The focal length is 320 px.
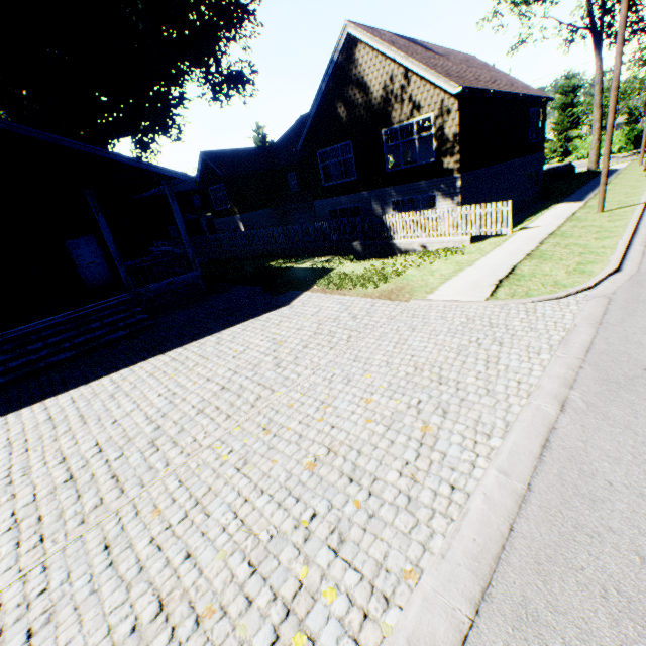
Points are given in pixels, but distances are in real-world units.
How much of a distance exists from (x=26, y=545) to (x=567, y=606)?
534cm

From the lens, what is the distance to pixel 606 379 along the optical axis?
169 inches

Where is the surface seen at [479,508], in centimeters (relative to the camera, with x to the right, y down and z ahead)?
(148, 174, 304)

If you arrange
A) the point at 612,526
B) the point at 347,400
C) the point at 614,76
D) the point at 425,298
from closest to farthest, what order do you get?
1. the point at 612,526
2. the point at 347,400
3. the point at 425,298
4. the point at 614,76

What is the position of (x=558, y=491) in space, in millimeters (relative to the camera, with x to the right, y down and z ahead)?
(2232, 1591, 3059)

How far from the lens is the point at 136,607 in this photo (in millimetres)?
2799

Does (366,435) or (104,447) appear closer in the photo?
(366,435)

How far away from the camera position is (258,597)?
8.80 ft

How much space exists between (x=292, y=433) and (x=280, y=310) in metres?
5.66

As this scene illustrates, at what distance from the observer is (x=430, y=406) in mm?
4430

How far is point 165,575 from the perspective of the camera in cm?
301

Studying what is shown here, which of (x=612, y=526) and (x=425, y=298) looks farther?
(x=425, y=298)

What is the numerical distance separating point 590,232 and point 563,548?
11.5 m

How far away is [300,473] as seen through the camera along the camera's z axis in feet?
12.4

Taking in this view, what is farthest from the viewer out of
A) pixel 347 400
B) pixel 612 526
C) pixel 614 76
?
pixel 614 76

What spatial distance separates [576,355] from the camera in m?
4.87

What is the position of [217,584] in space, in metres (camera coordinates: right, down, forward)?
(-0.92, 2.29, 2.83)

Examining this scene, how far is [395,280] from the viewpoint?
10320 millimetres

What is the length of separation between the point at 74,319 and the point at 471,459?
39.4 feet

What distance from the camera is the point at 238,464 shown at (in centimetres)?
416

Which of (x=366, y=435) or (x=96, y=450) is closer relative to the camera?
(x=366, y=435)

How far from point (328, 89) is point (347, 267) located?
12.2m

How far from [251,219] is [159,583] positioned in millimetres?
30349
